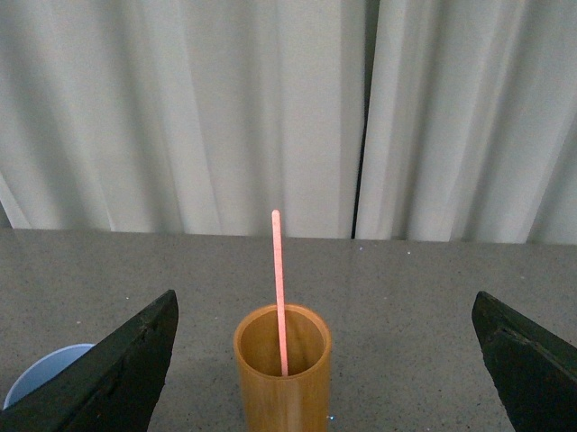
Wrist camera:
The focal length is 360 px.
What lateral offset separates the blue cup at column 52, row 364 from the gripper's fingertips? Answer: About 20 centimeters left, I think.
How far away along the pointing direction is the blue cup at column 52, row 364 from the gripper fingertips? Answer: About 12 centimeters, forward only.
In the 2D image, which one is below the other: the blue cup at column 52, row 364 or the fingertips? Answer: The blue cup at column 52, row 364 appears below the fingertips in the 2D image.
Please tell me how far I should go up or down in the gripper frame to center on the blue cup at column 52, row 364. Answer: It's 18 centimeters down in the gripper's frame.
